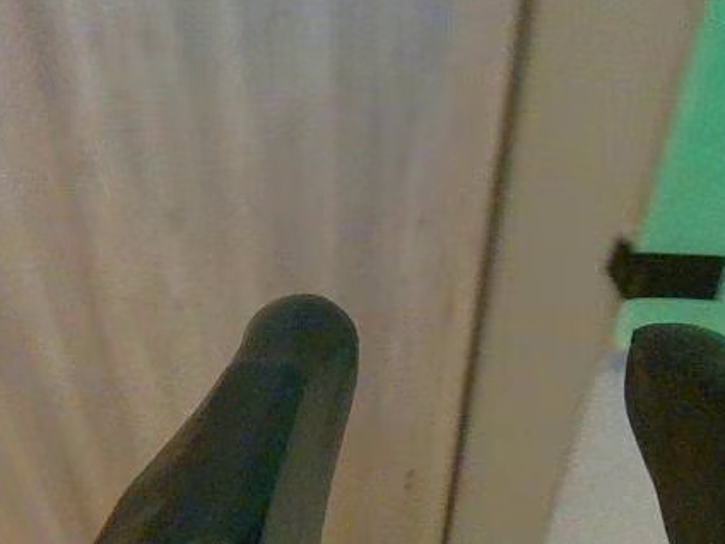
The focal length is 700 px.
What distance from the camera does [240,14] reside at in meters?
0.35

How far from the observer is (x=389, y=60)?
364mm

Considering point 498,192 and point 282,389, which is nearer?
point 282,389

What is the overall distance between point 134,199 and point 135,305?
0.07 meters

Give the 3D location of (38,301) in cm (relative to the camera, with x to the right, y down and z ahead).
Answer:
(-19.2, 1.8, 43.3)

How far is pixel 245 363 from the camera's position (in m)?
0.08

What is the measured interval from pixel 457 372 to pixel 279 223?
0.571 ft

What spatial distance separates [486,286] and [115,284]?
0.753 ft

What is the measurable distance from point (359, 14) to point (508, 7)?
3.03 inches

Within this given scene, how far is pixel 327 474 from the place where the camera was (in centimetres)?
8.6

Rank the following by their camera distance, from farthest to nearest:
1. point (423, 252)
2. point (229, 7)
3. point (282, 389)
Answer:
point (423, 252), point (229, 7), point (282, 389)

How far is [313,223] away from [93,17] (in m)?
0.15

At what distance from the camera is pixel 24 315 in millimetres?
438

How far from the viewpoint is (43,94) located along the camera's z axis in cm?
36.3

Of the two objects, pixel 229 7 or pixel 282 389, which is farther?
pixel 229 7

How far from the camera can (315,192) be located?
0.40 m

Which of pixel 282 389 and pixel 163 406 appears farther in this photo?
pixel 163 406

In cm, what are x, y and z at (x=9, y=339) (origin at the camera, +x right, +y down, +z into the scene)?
(-21.6, 4.2, 44.8)

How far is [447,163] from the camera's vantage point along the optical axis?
0.40 metres

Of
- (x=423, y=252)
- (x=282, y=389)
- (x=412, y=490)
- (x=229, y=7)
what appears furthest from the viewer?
(x=412, y=490)

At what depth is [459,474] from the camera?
0.55 m

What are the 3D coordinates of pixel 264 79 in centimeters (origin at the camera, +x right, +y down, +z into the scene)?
(-5.0, -9.9, 36.5)

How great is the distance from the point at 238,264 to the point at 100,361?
0.383 feet
